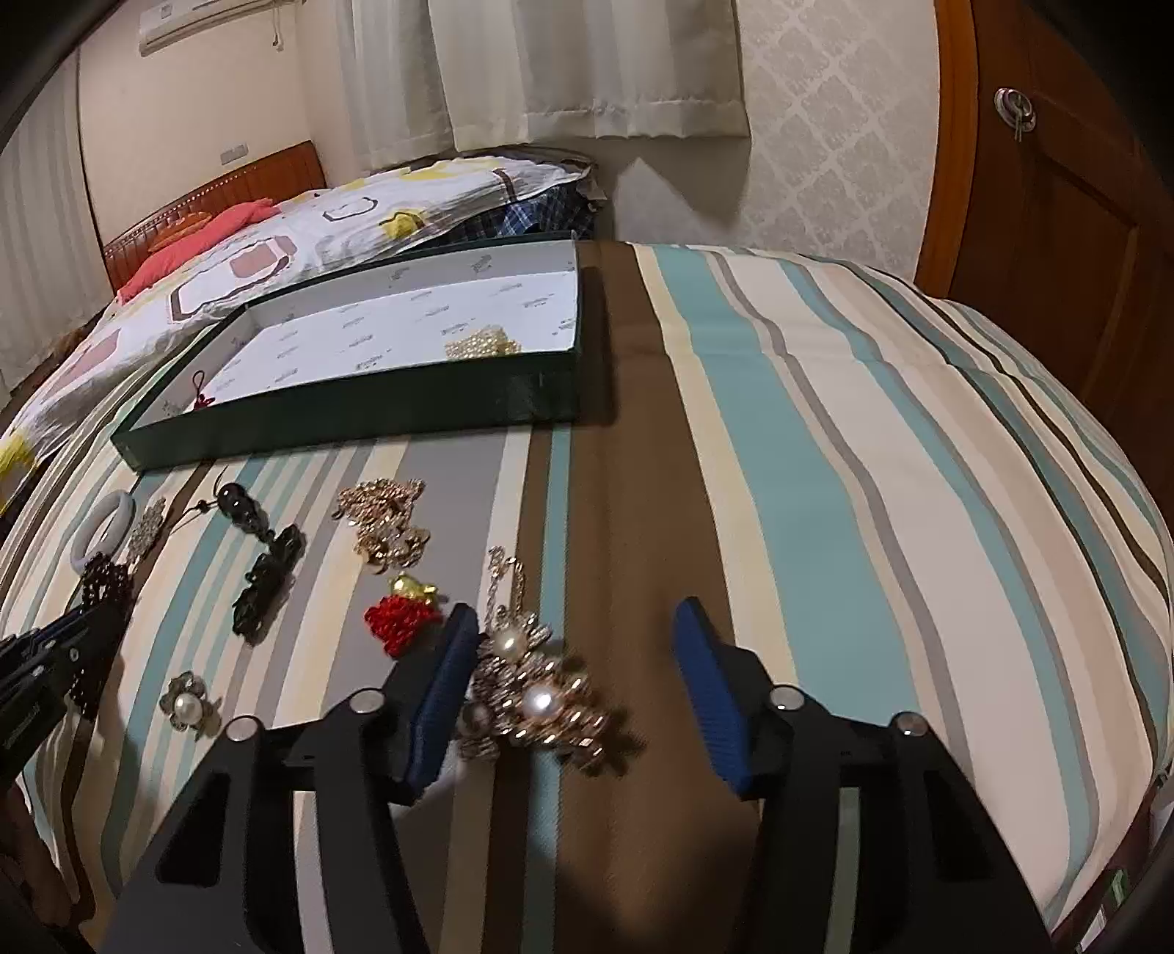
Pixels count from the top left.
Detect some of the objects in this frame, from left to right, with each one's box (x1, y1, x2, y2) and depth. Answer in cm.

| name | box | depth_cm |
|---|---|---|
| red string pendant | [364, 595, 442, 658] | 12.0 |
| silver pearl brooch | [458, 547, 610, 770] | 10.1 |

